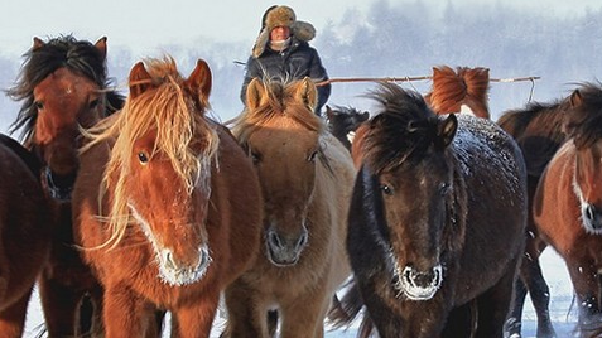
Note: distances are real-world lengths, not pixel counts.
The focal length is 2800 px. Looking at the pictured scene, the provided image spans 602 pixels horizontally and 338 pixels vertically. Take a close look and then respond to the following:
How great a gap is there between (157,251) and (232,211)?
4.26 ft

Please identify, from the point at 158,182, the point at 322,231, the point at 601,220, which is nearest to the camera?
the point at 158,182

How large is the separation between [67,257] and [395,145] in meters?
2.77

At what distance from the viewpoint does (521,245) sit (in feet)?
56.3

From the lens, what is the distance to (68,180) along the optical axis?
52.3 feet

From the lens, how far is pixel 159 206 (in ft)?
43.5

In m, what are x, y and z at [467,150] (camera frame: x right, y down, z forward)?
(0.97, -0.11, 16.25)

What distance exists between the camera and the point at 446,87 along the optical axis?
27.0 m

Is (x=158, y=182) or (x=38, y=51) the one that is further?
(x=38, y=51)

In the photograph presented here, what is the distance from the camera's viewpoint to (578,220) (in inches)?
934

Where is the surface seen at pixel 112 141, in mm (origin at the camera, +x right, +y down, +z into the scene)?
(-1000, -144, 14971)

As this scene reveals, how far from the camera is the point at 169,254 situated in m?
13.2

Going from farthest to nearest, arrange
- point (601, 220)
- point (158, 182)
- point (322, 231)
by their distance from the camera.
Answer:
point (601, 220) > point (322, 231) > point (158, 182)

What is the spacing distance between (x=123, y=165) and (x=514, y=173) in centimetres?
426

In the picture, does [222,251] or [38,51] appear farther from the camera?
[38,51]

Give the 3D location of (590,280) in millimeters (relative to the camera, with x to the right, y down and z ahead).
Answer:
(2494, 963, 24133)

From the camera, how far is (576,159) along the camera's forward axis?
76.4 feet

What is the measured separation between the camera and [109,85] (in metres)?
17.5

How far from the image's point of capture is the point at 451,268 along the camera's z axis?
14.7 m

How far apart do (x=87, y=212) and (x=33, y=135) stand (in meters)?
2.69

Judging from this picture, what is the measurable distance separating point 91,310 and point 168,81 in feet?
11.5

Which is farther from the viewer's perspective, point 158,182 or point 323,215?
point 323,215

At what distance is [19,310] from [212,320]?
1.41 meters
